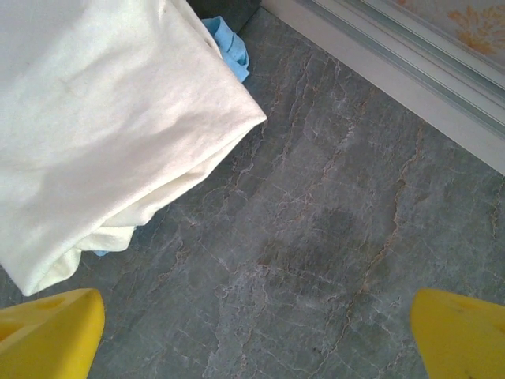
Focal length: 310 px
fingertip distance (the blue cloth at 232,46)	195 millimetres
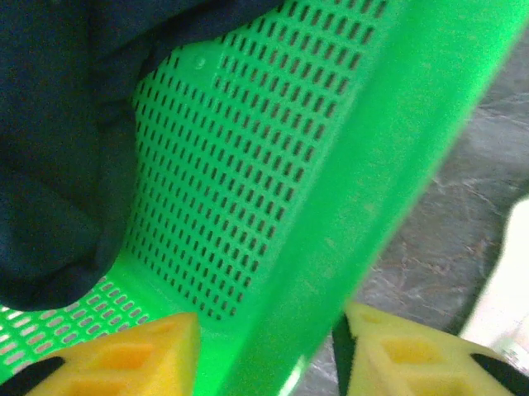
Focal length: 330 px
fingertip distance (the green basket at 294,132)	89 millimetres
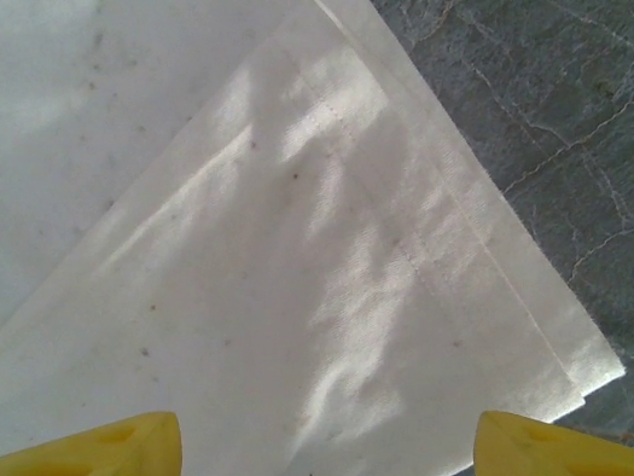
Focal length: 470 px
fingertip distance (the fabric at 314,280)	57 millimetres
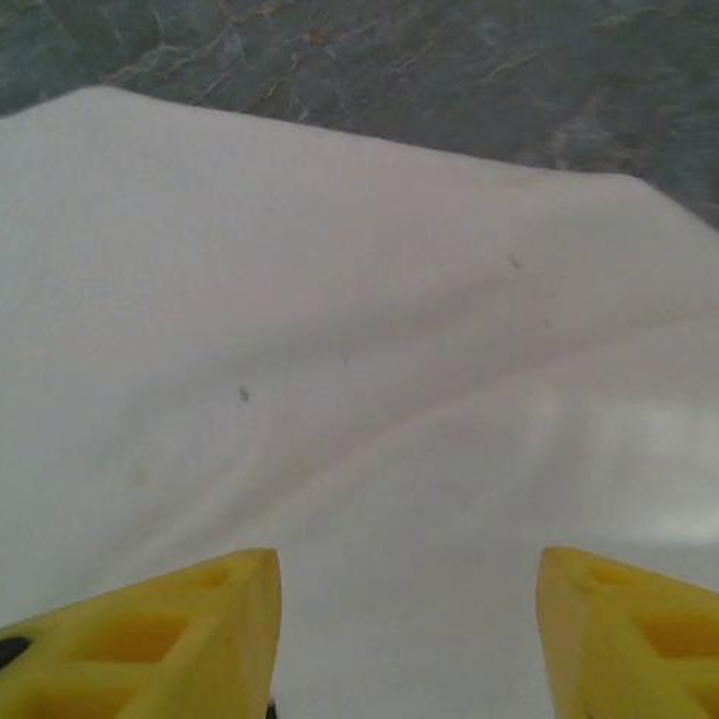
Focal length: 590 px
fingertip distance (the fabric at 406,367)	73 millimetres
